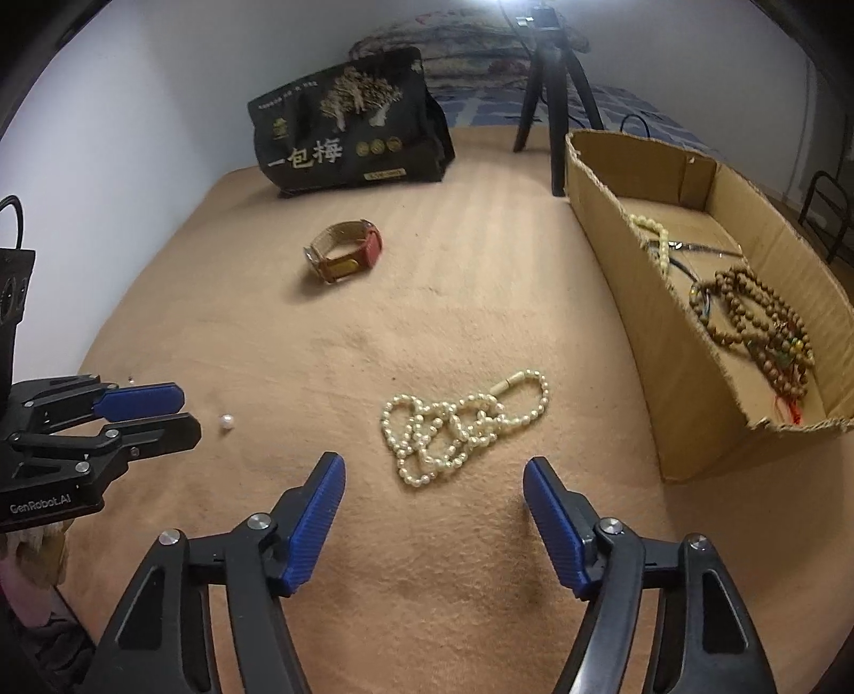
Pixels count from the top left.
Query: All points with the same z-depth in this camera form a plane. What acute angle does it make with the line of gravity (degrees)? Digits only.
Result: 51
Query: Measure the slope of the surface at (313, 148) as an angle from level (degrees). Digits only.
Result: 72
